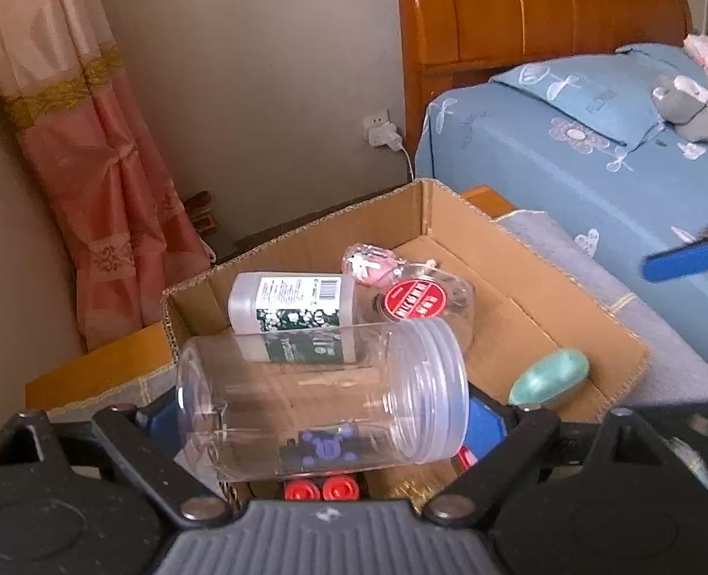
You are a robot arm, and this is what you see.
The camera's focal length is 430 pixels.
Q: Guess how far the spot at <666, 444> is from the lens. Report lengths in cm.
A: approximately 7.1 cm
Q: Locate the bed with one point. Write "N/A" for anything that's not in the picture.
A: <618, 156>
